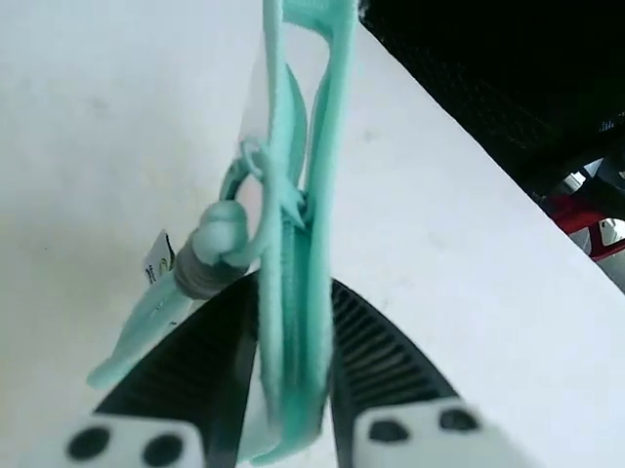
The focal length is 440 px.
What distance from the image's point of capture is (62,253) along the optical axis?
25.1 centimetres

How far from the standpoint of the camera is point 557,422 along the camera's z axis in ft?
1.06

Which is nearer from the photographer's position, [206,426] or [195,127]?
[206,426]

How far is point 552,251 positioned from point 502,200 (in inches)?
2.42

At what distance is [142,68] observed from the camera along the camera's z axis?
0.31 metres

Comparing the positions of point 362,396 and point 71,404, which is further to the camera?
point 71,404

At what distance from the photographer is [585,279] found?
387 millimetres

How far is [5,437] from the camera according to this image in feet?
0.70

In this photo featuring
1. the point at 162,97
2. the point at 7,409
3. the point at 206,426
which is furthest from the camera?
the point at 162,97

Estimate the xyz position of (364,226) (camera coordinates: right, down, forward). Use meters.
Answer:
(0.032, -0.006, 0.328)

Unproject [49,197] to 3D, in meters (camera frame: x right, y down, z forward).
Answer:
(-0.160, -0.022, 0.259)

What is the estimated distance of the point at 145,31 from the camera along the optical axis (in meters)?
0.32

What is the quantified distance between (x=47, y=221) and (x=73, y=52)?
0.407 ft

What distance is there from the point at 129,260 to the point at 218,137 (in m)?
0.11

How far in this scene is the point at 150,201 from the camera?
0.28m

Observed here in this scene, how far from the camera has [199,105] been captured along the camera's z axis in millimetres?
317

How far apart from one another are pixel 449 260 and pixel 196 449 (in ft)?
0.97

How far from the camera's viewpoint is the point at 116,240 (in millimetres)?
264

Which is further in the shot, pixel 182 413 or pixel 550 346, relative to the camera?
pixel 550 346

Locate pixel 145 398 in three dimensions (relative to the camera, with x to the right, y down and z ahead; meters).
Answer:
(-0.035, 0.032, 0.086)

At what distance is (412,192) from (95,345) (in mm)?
247

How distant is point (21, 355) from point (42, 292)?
3.4cm

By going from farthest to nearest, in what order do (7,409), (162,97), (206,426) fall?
(162,97) > (7,409) > (206,426)
